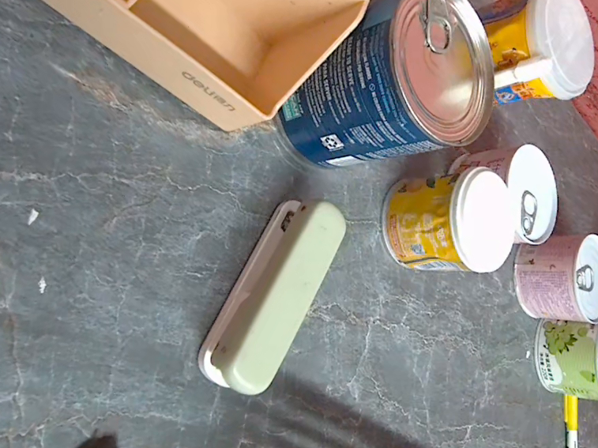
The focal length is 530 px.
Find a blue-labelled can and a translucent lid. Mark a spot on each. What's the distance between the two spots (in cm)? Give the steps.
Blue-labelled can: at (396, 94), depth: about 26.2 cm
Translucent lid: at (444, 65), depth: about 29.3 cm
Difference in the image plane: about 3.3 cm
Depth difference = 29.3 - 26.2 = 3.1 cm
Total distance = sqrt(difference in the image plane^2 + depth difference^2) = sqrt(3.3^2 + 3.1^2) = 4.5 cm
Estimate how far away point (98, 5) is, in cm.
23.7
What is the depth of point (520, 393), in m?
0.49
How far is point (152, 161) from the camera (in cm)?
28.1
